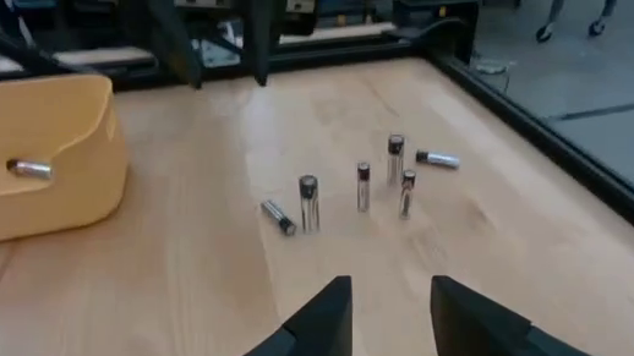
Are the gripper fingertips closer than 84 centimetres to the yellow tray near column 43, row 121? True or false?
Answer:
True.
Is the silver battery near column 307, row 181 left or right of the gripper, and by how much?
Answer:
4.6 centimetres left.
How far forward along the gripper's pointing direction does the silver battery near column 307, row 181 sit relative to the gripper's fingertips?
Answer:
Approx. 18.9 centimetres.
